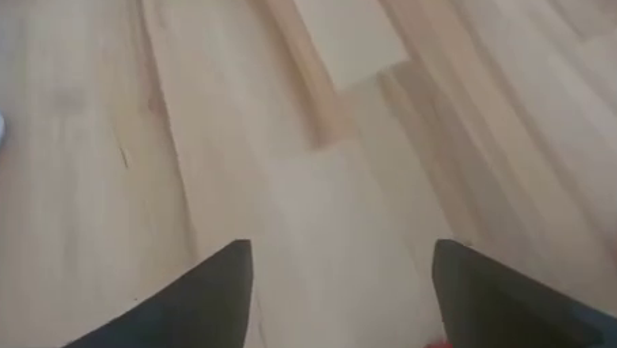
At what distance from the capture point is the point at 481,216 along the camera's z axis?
7.27 inches

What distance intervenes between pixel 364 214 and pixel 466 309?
0.364 ft

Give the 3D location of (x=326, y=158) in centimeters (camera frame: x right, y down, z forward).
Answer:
(0.9, -0.8, 21.5)

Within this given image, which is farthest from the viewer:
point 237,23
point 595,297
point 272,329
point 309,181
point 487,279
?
point 237,23

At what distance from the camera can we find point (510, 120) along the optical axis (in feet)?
0.649

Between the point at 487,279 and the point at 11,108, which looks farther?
the point at 11,108

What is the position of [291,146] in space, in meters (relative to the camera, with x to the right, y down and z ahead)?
(-0.009, -0.014, 0.223)

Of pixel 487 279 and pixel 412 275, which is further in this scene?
pixel 412 275

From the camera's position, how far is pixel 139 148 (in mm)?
251

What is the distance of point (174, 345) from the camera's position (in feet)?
0.192

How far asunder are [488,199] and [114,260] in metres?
0.183

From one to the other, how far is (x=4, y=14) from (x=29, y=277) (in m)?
0.227

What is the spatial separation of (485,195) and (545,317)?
0.422ft

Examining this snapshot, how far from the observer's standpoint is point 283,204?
0.212 metres

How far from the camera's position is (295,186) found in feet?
0.702

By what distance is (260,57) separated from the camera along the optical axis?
0.827ft

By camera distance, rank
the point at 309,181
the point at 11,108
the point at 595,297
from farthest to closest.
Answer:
the point at 11,108
the point at 309,181
the point at 595,297

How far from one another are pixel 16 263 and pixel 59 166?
0.059m

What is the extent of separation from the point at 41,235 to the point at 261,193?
0.435ft

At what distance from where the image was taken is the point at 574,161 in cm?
18.3

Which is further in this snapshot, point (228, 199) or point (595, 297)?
point (228, 199)

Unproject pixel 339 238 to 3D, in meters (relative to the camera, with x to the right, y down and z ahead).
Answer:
(0.014, 0.029, 0.198)

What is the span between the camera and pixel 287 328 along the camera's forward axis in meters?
0.188
